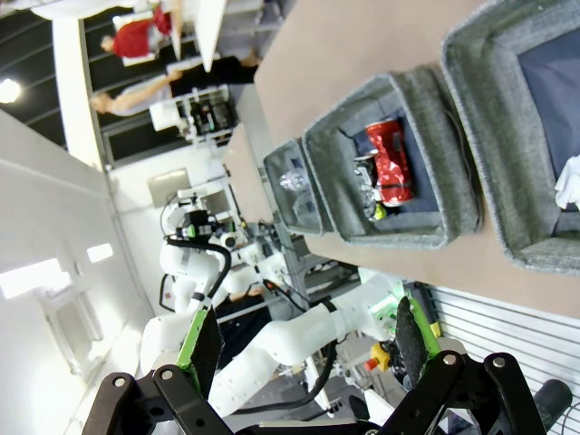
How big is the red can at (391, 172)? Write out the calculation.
Actual span ≈ 12.5 cm
Edge pixels: (382, 122), (398, 206)
Apparent span = sqrt((398 - 382)^2 + (206 - 122)^2) = 86 px
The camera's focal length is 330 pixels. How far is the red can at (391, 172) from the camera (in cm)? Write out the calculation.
Distance = focal length * actual span / apparent span = 330 * 12.5 / 86 = 48.0 cm
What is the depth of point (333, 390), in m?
1.887
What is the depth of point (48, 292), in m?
2.246
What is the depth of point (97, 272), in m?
3.657
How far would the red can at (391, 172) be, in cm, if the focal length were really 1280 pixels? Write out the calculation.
Distance = focal length * actual span / apparent span = 1280 * 12.5 / 86 = 186.0 cm
